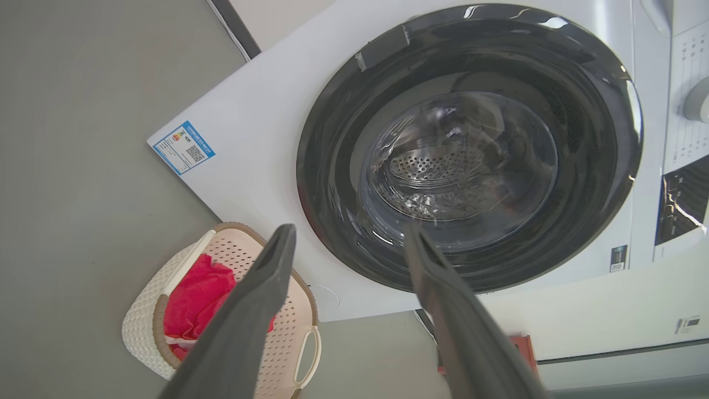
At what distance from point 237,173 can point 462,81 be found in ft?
1.27

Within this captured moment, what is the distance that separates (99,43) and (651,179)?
3.095 ft

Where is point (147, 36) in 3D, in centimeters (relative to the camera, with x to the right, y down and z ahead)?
(-41.4, -35.4, 53.8)

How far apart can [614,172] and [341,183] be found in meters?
0.41

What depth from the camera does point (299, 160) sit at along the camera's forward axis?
16.86 inches

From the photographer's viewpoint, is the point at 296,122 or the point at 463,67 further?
the point at 296,122

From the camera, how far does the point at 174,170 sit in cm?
49.2

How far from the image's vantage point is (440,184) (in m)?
0.52

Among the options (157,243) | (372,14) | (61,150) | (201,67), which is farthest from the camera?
(201,67)

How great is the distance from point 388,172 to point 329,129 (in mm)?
140

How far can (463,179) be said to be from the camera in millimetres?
505

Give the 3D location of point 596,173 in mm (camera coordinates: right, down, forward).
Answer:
(362, -54, 389)

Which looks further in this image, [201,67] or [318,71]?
[201,67]

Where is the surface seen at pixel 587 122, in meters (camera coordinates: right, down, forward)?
(0.318, -0.119, 0.355)

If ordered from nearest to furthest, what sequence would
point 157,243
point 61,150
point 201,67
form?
point 61,150 → point 157,243 → point 201,67

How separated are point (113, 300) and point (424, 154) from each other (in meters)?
0.53

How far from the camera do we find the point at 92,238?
38.2cm

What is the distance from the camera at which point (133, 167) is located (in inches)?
18.05

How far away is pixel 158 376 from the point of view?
421 mm

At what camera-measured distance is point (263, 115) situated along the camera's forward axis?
41.3 centimetres

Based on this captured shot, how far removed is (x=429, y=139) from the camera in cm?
44.6

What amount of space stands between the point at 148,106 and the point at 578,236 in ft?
2.65

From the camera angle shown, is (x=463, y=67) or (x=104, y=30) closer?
(x=463, y=67)
